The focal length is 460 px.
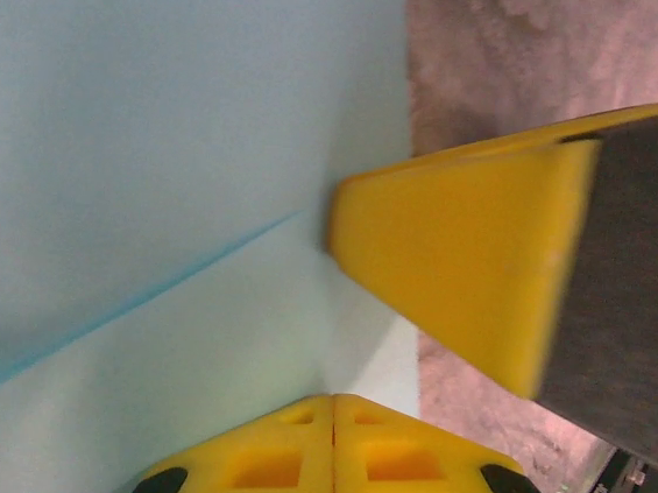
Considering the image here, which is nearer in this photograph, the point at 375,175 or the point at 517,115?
the point at 375,175

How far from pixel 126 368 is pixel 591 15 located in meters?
0.17

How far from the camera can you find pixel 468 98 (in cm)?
10.7

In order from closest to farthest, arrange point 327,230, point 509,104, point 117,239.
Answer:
point 117,239 < point 327,230 < point 509,104

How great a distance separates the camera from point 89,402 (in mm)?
60

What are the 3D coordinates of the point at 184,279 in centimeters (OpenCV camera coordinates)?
(-2.1, 0.5, 6.6)

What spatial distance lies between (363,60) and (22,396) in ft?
0.24

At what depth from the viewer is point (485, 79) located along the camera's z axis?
4.35 inches

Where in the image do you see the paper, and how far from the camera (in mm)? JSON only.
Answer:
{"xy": [167, 166], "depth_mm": 61}

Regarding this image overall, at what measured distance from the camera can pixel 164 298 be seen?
6.5 cm

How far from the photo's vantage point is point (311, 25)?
7.2 centimetres

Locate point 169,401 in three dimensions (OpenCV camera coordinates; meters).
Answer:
(-0.024, 0.023, 0.069)

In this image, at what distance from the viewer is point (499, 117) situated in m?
0.12

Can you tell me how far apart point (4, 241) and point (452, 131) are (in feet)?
0.29

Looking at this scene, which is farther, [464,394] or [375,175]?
[464,394]

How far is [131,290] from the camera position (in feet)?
0.20

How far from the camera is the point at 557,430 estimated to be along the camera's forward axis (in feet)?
0.73

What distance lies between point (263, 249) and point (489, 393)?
0.11 metres
